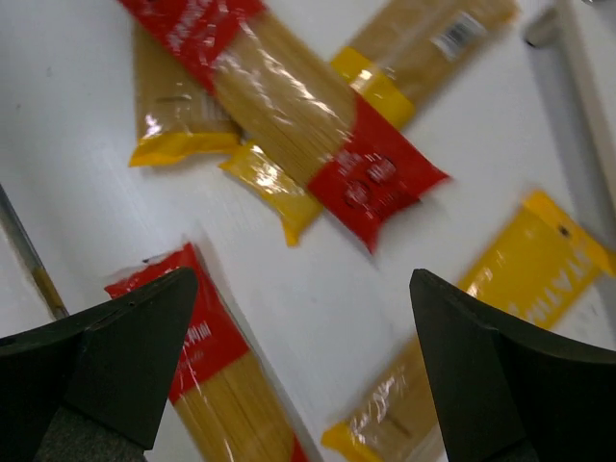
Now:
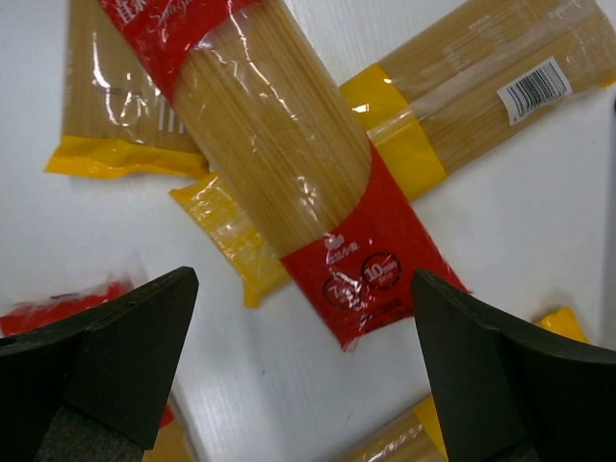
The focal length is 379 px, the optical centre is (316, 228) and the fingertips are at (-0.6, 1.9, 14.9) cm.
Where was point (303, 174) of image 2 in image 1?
[311, 118]
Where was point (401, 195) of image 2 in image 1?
[384, 120]
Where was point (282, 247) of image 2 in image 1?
[306, 175]
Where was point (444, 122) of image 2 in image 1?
[401, 70]
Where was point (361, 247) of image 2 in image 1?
[363, 157]
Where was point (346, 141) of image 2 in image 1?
[336, 90]
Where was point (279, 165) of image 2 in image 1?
[293, 114]
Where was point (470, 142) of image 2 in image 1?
[423, 80]
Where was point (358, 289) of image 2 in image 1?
[369, 190]
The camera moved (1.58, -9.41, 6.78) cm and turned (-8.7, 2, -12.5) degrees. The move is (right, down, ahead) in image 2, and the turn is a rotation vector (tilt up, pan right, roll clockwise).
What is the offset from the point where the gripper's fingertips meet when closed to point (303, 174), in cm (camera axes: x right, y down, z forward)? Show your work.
Same point in image 1: (311, 118)
Lens distortion: small
With the camera's turn undone = (311, 118) rotated by (8.7, -2, 12.5) degrees = (329, 53)
Shift in y = 53 - 174 = -121 px
Pixels from centre = 53 - 228 = -175 px
Depth = (focal length * move down - pixels from centre * move ahead) / shift = (379 * (-9.41) - (-175) * 6.78) / (-121) = (-3566.39 - (-1186.5)) / (-121) = -2379.89 / (-121) = 19.7 cm
Right of the camera = (x - centre x) * depth / focal length = (303 - 316) * 19.7 / 379 = -0.7 cm
Down from the camera = (y - centre y) * depth / focal length = (174 - 228) * 19.7 / 379 = -2.8 cm
Offset = (right, down, depth) - fingertips = (-0.7, -2.8, 19.7) - (-0.6, 1.9, 14.9) = (-0.1, -4.7, 4.8) cm
If I closed now, would that point be between the fingertips? no
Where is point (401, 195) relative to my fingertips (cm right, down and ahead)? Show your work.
Same point in image 1: (384, 120)
Lens distortion: small
With the camera's turn undone = (384, 120) rotated by (8.7, -2, 12.5) degrees = (403, 73)
Shift in y = 73 - 195 = -122 px
Pixels from centre = 73 - 228 = -155 px
Depth = (focal length * move down - pixels from centre * move ahead) / shift = (379 * (-9.41) - (-155) * 6.78) / (-122) = (-3566.39 - (-1050.9)) / (-122) = -2515.49 / (-122) = 20.6 cm
Right of the camera = (x - centre x) * depth / focal length = (401 - 316) * 20.6 / 379 = 4.6 cm
Down from the camera = (y - centre y) * depth / focal length = (195 - 228) * 20.6 / 379 = -1.8 cm
Offset = (right, down, depth) - fingertips = (4.6, -1.8, 20.6) - (-0.6, 1.9, 14.9) = (5.2, -3.7, 5.7) cm
If I closed now, would that point be between the fingertips? no
